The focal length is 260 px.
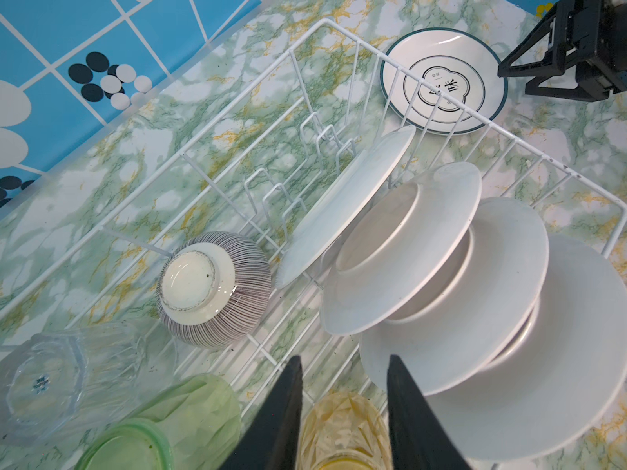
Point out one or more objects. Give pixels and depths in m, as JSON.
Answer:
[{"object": "striped ribbed bowl", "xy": [211, 289], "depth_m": 0.244}]

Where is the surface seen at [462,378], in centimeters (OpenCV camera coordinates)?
(8.3, 7.4, 14.2)

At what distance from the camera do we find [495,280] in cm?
15.1

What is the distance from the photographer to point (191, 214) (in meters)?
0.36

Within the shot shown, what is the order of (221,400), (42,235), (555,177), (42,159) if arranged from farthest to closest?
(42,159) → (42,235) → (555,177) → (221,400)

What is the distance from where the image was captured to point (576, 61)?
0.22 m

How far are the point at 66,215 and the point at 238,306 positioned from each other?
0.954ft

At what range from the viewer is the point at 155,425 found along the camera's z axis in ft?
0.66

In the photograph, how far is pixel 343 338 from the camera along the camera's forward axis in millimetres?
297

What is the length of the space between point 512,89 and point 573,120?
92mm

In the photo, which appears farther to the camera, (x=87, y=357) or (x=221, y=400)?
(x=221, y=400)

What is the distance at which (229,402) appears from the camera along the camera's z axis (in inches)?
10.25

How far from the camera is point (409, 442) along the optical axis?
0.07 meters

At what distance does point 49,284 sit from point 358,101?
448 millimetres

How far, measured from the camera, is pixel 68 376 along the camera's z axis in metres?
0.21

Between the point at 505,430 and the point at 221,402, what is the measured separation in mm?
219

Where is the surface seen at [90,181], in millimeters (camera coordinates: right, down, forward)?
(-298, -70, 390)

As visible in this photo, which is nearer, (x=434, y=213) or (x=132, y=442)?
(x=434, y=213)
